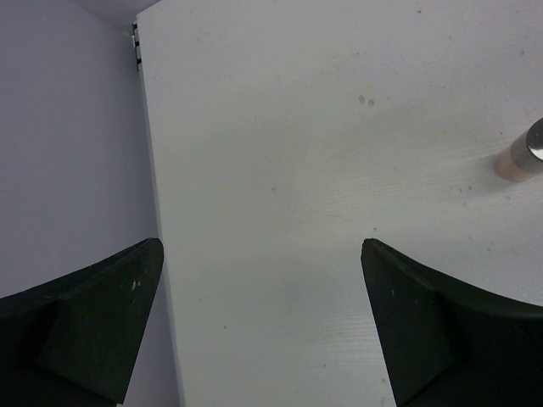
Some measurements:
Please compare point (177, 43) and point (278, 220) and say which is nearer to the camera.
point (278, 220)

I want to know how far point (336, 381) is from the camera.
35.4 cm

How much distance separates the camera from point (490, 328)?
6.1 cm

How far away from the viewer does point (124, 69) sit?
50.4 cm

